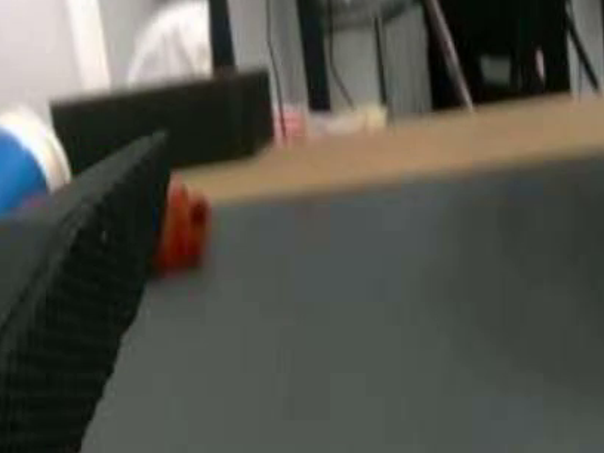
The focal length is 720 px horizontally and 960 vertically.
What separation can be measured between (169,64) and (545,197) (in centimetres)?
50.6

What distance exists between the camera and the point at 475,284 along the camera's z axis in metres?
0.390

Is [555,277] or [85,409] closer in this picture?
[85,409]

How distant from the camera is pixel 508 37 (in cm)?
264.9

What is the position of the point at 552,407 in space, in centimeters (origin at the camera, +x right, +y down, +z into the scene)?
(9.7, 5.3, 27.4)

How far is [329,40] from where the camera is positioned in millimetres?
1879

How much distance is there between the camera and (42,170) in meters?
0.652

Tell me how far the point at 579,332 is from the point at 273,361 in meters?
0.148

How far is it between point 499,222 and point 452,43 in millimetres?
2343

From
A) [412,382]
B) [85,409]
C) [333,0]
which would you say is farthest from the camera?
[333,0]

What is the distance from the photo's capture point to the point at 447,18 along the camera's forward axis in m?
2.730

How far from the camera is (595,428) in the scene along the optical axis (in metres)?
0.254

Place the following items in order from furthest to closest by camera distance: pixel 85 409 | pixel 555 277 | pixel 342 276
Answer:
1. pixel 342 276
2. pixel 555 277
3. pixel 85 409

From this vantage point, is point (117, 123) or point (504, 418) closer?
point (504, 418)

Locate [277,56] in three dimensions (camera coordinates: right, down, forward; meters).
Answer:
(-0.044, -0.246, 1.391)

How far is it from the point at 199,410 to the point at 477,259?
0.568 ft

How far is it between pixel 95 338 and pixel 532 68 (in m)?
2.276

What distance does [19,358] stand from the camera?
8.6 cm

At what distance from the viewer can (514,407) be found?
0.281m

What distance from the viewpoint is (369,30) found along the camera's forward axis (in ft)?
6.264

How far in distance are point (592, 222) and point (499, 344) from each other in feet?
0.465

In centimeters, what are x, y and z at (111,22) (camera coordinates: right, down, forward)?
(-24.4, -20.1, 96.4)

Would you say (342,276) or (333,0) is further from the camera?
(333,0)
